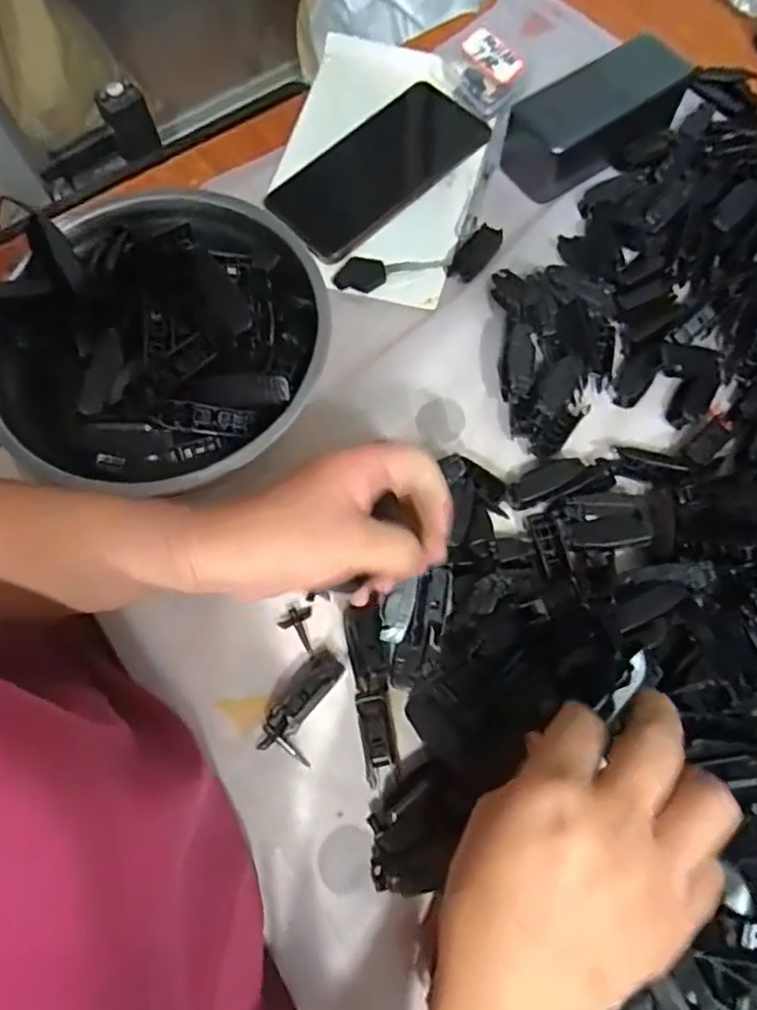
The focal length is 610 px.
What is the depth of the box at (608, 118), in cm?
43.8
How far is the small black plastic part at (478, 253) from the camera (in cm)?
43.6
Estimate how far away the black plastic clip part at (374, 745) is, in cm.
33.5
